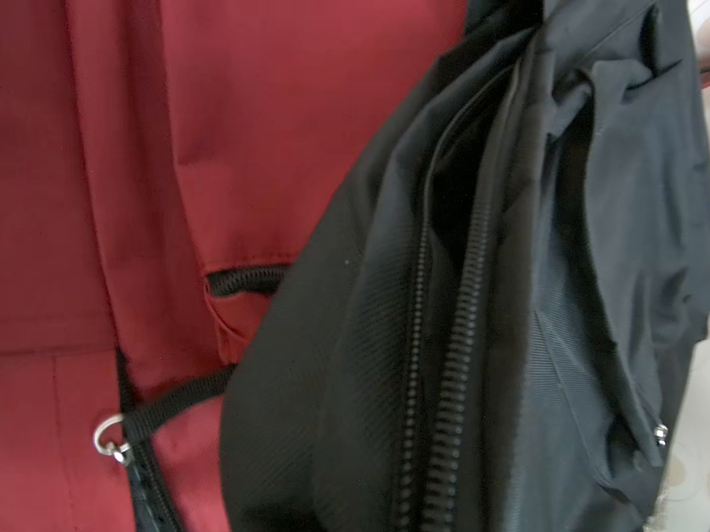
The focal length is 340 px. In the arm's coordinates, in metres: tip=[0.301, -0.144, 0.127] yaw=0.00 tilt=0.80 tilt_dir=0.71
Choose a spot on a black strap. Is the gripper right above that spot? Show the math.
Black strap: at (143, 422)
Where the gripper would land: (292, 422)
Gap right in the picture ≈ -0.057 m
Gap up in the picture ≈ 0.013 m
Picture right, in the arm's axes = (cos(yaw), sin(yaw)) = (cos(0.00), sin(0.00)) = (1.000, 0.000)
Picture up, in the arm's axes = (-sin(yaw), cos(yaw)) = (0.000, 1.000)
Move = gap right × picture right + gap up × picture up = -0.057 × (1.000, 0.000) + 0.013 × (0.000, 1.000) = (-0.057, 0.013) m
Goal = tip + move = (0.301, -0.144) + (-0.057, 0.013) = (0.244, -0.131) m
Distance to move = √((-0.057)² + 0.013²) = 0.058 m
Lined up (within 0.02 m)? 0.058 ≥ 0.02, so no
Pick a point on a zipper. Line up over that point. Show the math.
Zipper: at (259, 279)
Where the gripper would land: (292, 422)
Gap right in the picture ≈ -0.022 m
Gap up in the picture ≈ 0.061 m
Picture right, in the arm's axes = (cos(yaw), sin(yaw)) = (cos(0.00), sin(0.00)) = (1.000, 0.000)
Picture up, in the arm's axes = (-sin(yaw), cos(yaw)) = (0.000, 1.000)
Move = gap right × picture right + gap up × picture up = -0.022 × (1.000, 0.000) + 0.061 × (0.000, 1.000) = (-0.022, 0.061) m
Goal = tip + move = (0.301, -0.144) + (-0.022, 0.061) = (0.279, -0.083) m
Distance to move = √((-0.022)² + 0.061²) = 0.065 m
Lined up before the move (within 0.02 m)? 0.065 ≥ 0.02, so no
